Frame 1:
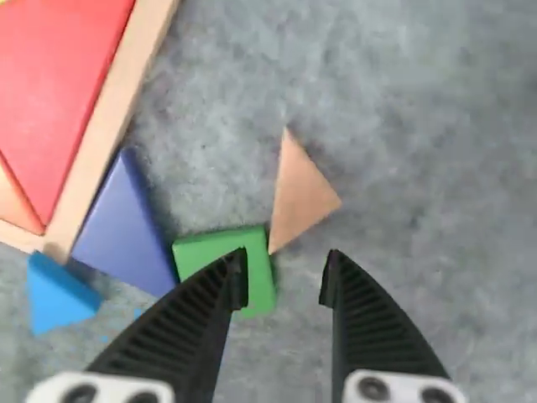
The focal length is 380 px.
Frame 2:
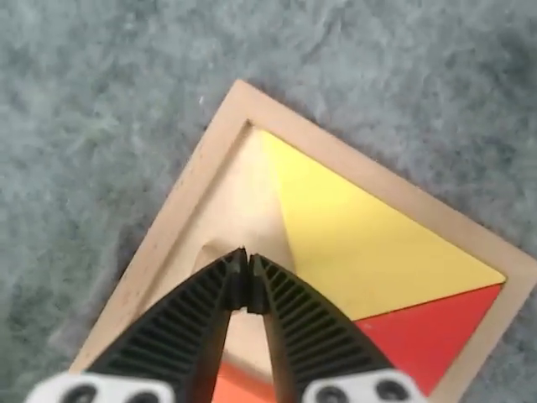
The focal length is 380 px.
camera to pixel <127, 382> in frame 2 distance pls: 2.9in.
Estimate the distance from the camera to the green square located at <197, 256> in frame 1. 5.7in.
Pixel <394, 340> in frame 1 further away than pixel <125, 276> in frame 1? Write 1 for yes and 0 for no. 0
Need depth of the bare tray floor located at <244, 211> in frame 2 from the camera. 5.1in.
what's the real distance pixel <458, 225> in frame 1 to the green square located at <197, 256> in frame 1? 4.0in.
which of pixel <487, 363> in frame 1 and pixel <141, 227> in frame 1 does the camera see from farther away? Pixel <487, 363> in frame 1.
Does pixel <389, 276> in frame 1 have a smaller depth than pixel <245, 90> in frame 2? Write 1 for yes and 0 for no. 0
